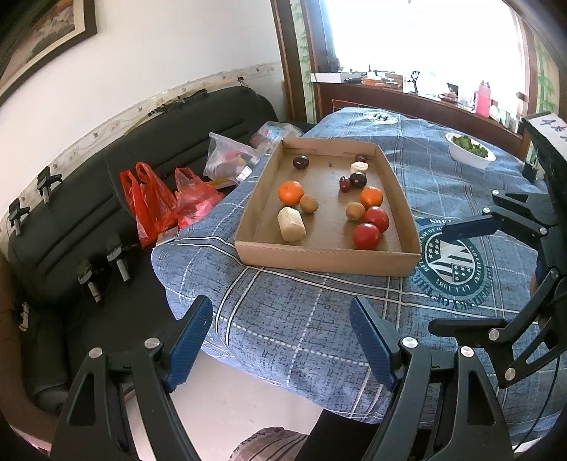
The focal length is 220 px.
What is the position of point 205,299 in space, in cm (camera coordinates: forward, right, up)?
(10.4, -3.9, -3.1)

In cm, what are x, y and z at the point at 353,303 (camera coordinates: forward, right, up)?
(11.0, 3.9, -3.4)

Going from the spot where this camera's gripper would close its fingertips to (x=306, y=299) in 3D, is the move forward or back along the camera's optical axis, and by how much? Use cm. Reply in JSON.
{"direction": "forward", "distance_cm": 7.9}

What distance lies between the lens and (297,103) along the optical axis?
4.425 feet

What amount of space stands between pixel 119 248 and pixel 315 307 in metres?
0.842

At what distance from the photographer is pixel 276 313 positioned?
0.203 m

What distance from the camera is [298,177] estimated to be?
1.223ft

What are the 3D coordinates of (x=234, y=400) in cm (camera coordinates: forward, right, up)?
(58.5, -15.9, -54.7)

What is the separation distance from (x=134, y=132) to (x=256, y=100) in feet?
2.431

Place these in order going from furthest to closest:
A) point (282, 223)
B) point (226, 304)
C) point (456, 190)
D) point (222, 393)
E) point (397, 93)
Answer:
1. point (397, 93)
2. point (222, 393)
3. point (456, 190)
4. point (282, 223)
5. point (226, 304)

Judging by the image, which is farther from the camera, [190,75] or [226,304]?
[190,75]

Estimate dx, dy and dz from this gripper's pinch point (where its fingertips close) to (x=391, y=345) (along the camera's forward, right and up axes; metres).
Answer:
(-0.060, 0.044, -0.006)

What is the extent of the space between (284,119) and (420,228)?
164.8cm

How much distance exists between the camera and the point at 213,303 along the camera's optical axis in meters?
0.212

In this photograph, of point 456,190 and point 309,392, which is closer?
point 309,392

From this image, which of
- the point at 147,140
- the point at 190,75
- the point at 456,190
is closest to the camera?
the point at 456,190

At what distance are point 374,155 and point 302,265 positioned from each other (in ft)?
1.031

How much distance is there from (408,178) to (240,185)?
12.37 inches

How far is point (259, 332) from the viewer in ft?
0.630

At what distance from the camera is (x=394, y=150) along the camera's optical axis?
41.3cm

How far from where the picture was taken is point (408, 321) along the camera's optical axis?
0.175 m

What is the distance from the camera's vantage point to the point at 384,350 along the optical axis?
6.9 cm

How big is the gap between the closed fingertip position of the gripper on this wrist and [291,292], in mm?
89

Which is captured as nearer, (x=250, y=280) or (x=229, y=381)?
(x=250, y=280)

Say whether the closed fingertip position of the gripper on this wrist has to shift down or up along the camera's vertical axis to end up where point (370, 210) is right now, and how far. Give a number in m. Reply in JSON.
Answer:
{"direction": "up", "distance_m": 0.071}

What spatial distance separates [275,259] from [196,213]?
0.600 m

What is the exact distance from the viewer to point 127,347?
1.719ft
